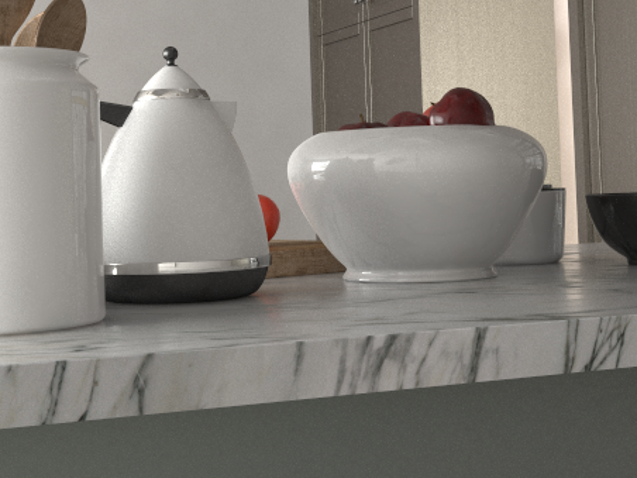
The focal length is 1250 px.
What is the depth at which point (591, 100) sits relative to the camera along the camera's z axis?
3.62 metres

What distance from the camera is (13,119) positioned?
890 millimetres

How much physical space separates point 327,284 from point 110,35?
511cm

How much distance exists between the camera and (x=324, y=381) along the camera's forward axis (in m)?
0.82

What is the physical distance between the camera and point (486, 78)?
4.64 metres

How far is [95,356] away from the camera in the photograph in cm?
77

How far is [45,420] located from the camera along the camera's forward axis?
75 cm

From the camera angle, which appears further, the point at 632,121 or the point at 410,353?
the point at 632,121

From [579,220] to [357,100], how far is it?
1.66 metres

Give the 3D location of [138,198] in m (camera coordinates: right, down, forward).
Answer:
(-0.16, -0.04, 1.10)

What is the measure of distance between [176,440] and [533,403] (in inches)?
11.3

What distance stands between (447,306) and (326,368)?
22 centimetres

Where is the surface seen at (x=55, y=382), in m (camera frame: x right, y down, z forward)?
(-0.16, 0.09, 0.75)

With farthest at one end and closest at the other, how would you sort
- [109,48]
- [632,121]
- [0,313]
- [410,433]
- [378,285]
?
[109,48] > [632,121] > [378,285] > [410,433] > [0,313]

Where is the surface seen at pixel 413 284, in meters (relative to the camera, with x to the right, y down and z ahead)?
(0.09, 0.04, 1.25)

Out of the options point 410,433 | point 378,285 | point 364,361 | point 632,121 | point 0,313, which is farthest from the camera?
point 632,121

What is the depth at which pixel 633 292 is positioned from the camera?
3.57 feet

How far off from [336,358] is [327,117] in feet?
15.2

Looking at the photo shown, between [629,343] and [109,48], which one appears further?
[109,48]

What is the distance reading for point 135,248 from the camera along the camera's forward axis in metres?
1.09

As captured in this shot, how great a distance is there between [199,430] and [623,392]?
1.17ft

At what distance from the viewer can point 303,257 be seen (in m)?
1.42

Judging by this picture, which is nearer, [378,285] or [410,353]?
[410,353]
